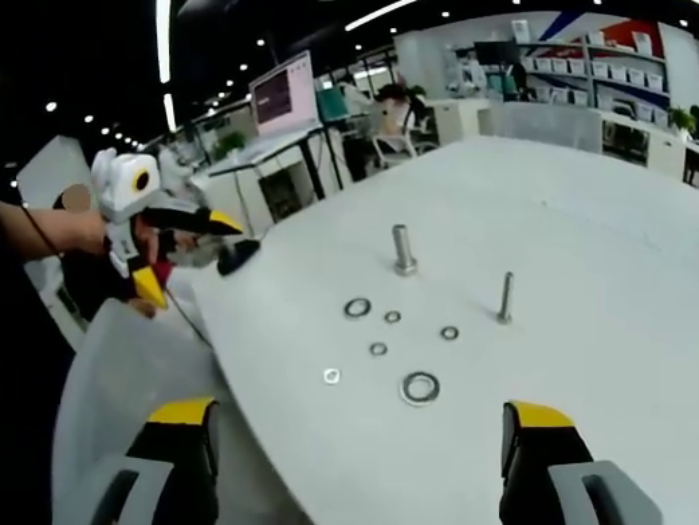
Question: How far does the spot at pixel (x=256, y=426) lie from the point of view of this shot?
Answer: about 23.4 cm

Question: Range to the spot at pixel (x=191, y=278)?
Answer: about 55.6 cm

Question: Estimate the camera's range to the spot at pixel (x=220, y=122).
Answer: about 377.3 cm

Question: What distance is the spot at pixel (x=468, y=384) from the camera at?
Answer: about 22.1 cm

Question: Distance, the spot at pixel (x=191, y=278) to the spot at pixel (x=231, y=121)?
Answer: about 422.4 cm

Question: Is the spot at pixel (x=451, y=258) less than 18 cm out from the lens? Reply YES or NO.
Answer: NO

